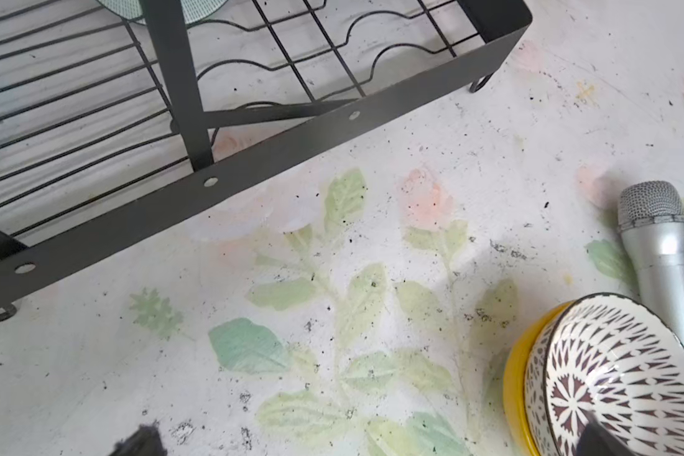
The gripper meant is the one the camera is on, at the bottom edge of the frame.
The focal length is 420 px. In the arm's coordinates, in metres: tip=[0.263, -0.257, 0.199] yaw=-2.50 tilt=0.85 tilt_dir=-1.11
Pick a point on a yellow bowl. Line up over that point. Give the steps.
Yellow bowl: pixel (519, 390)
Where the gripper would land: (311, 411)
Offset right in the picture ≈ 0.114 m
Offset up in the picture ≈ 0.010 m
Picture right, in the arm's axes = (cos(yaw), sin(yaw)) = (cos(-2.50), sin(-2.50)) = (-0.801, -0.598)
Picture up, in the arm's axes = (-sin(yaw), cos(yaw)) = (0.598, -0.801)
Move = offset right × picture right + offset up × picture up = 0.114 × (-0.801, -0.598) + 0.010 × (0.598, -0.801) = (-0.085, -0.076) m
New position = tip + move = (0.263, -0.257) + (-0.085, -0.076) = (0.178, -0.333) m
Distance to move = √((-0.085)² + (-0.076)²) = 0.114 m
Lined up to begin with (within 0.02 m)? 0.114 ≥ 0.02, so no
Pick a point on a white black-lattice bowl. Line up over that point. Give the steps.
White black-lattice bowl: pixel (625, 390)
Where the gripper would land: (311, 411)
Offset right in the picture ≈ 0.199 m
Offset up in the picture ≈ 0.009 m
Picture right, in the arm's axes = (cos(yaw), sin(yaw)) = (cos(-2.50), sin(-2.50)) = (-0.801, -0.598)
Picture up, in the arm's axes = (-sin(yaw), cos(yaw)) = (0.598, -0.801)
Move = offset right × picture right + offset up × picture up = 0.199 × (-0.801, -0.598) + 0.009 × (0.598, -0.801) = (-0.154, -0.126) m
New position = tip + move = (0.263, -0.257) + (-0.154, -0.126) = (0.109, -0.383) m
Distance to move = √((-0.154)² + (-0.126)²) = 0.199 m
Lined up to begin with (within 0.02 m)? 0.199 ≥ 0.02, so no
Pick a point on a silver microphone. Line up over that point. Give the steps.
Silver microphone: pixel (662, 269)
Where the gripper would land: (311, 411)
Offset right in the picture ≈ 0.255 m
Offset up in the picture ≈ 0.087 m
Picture right, in the arm's axes = (cos(yaw), sin(yaw)) = (cos(-2.50), sin(-2.50)) = (-0.801, -0.598)
Picture up, in the arm's axes = (-sin(yaw), cos(yaw)) = (0.598, -0.801)
Move = offset right × picture right + offset up × picture up = 0.255 × (-0.801, -0.598) + 0.087 × (0.598, -0.801) = (-0.152, -0.222) m
New position = tip + move = (0.263, -0.257) + (-0.152, -0.222) = (0.111, -0.479) m
Distance to move = √((-0.152)² + (-0.222)²) = 0.269 m
Lined up to begin with (within 0.02 m)? 0.269 ≥ 0.02, so no
